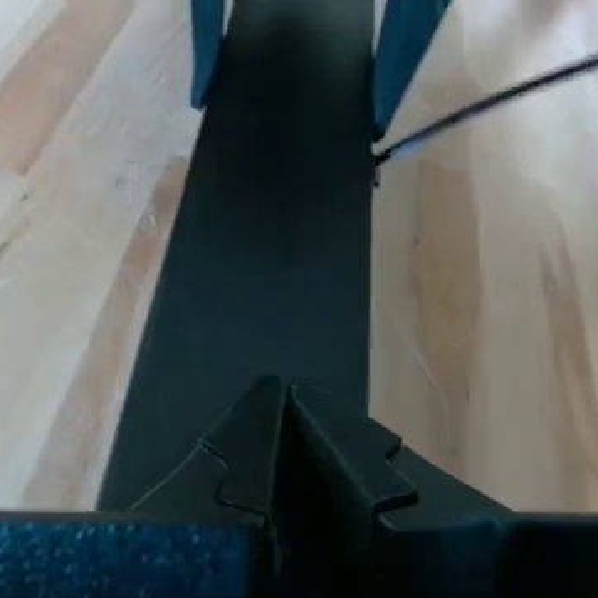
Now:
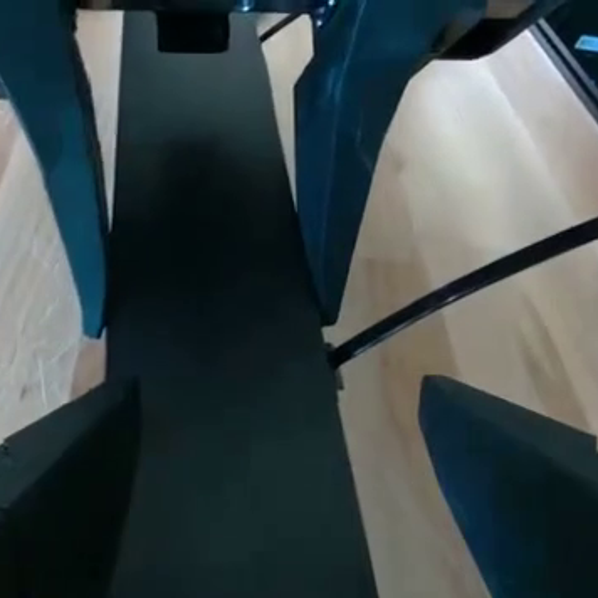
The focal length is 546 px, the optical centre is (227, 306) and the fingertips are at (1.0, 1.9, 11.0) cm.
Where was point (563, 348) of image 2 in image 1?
[579, 266]
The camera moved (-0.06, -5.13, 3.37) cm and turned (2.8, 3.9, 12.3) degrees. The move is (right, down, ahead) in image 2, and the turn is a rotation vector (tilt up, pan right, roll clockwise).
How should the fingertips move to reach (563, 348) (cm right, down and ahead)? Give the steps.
Same point in image 1: (579, 266)
Lens distortion: small
With the camera's turn undone = (579, 266) rotated by (-2.8, -3.9, -12.3) degrees = (514, 227)
Parallax in y = 227 - 348 = -121 px
Pixels from centre = 227 - 306 = -79 px
Depth = (focal length × move down - pixels from centre × move ahead) / parallax = (546 × (-5.13) - (-79) × 3.37) / (-121) = (-2800.98 - (-266.23)) / (-121) = -2534.75 / (-121) = 20.9 cm
Right of the camera = (x - centre x) × depth / focal length = (563 - 227) × 20.9 / 546 = 12.9 cm
Down from the camera = (y - centre y) × depth / focal length = (348 - 306) × 20.9 / 546 = 1.6 cm
From the fingertips = (right, down, depth) - fingertips = (12.9, 1.6, 20.9) - (1.0, 1.9, 11.0) = (11.9, -0.3, 9.9) cm
Between the fingers? no
